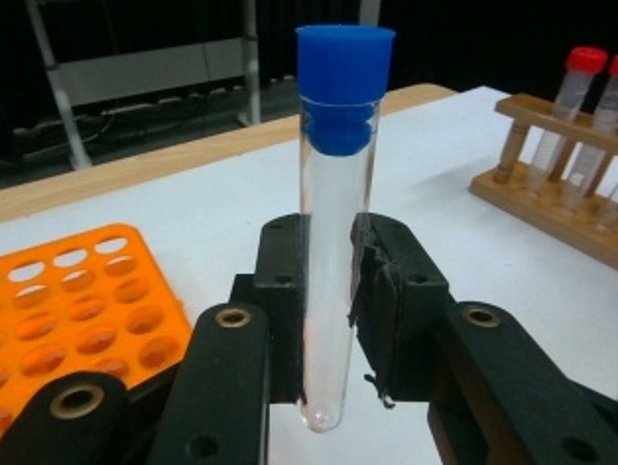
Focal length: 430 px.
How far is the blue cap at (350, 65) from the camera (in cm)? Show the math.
True size ≈ 1.3 cm
Endpoints: (298, 65), (388, 65)
Size in pixels = 388 - 298 = 90 px
Depth = focal length × true size / size in pixels = 430 × 1.3 / 90 = 6.2 cm
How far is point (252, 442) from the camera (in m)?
0.049
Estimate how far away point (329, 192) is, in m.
0.070
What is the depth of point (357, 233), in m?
0.076
